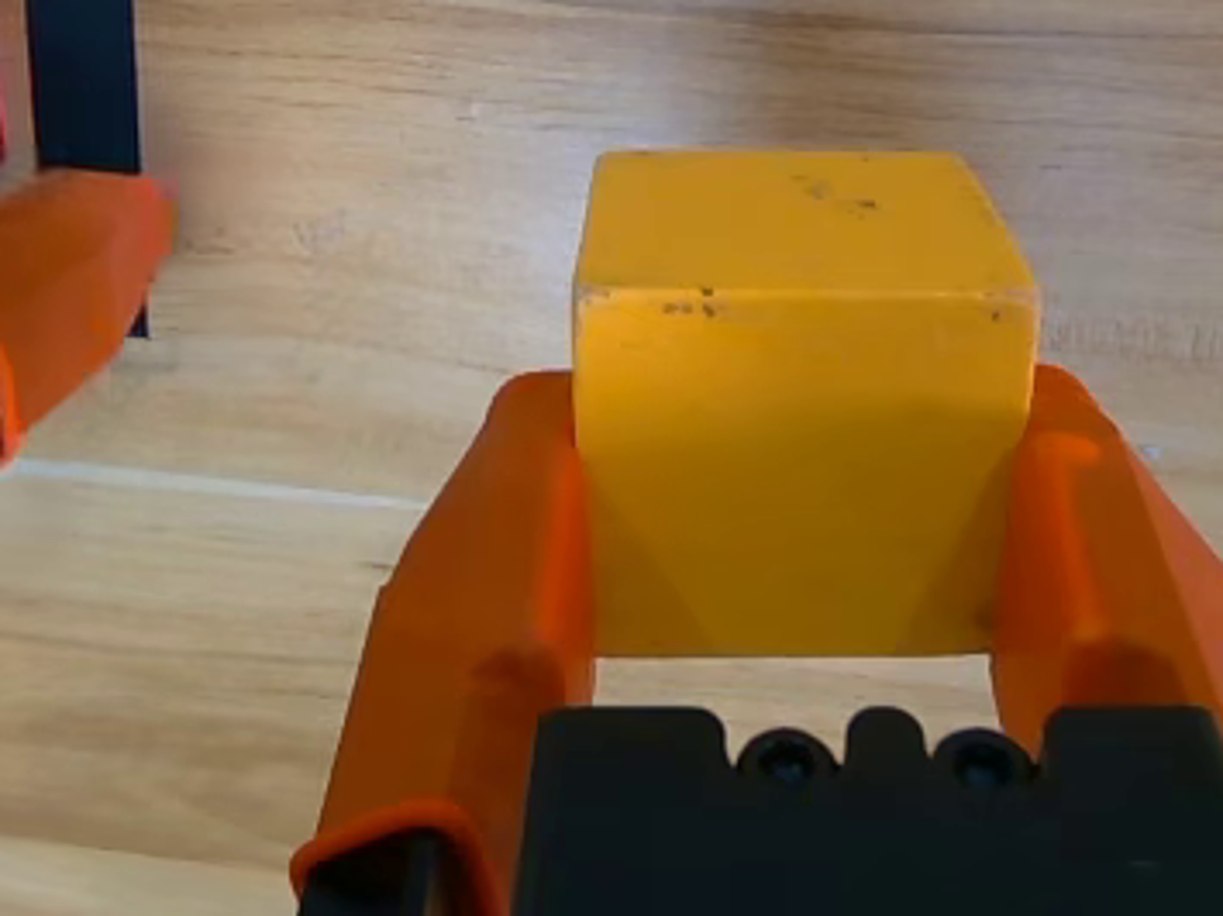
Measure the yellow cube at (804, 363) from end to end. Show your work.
Physical size ~ 5.2 cm
Opposite edges: (804, 153), (804, 652)
Size in the image = 652 - 153 = 499 px
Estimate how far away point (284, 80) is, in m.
0.237
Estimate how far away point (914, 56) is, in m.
0.227
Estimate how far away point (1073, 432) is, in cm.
12.5
